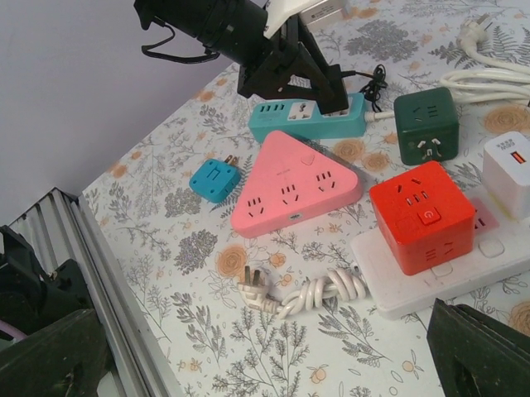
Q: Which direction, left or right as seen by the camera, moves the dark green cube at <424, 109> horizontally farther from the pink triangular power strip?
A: Right.
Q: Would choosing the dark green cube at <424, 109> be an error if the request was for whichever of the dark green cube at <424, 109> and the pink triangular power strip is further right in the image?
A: No.
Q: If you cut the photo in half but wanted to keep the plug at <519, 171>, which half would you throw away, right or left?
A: Left.
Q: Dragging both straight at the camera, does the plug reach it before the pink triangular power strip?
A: Yes.
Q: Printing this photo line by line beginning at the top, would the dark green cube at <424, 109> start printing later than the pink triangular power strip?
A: No.
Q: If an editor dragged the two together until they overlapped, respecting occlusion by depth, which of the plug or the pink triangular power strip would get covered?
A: The pink triangular power strip.
